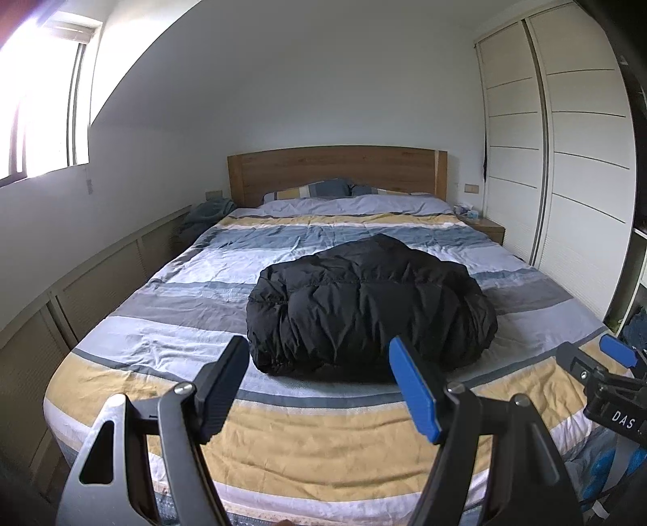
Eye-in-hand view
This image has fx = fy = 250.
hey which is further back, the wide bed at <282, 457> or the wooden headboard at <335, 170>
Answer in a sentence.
The wooden headboard is more distant.
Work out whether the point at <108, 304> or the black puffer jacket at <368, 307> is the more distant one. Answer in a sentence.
The point at <108, 304> is further.
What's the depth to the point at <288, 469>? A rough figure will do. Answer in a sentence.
The point at <288, 469> sits about 11 inches away.
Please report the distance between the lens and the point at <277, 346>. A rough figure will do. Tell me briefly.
Depth: 16 inches.
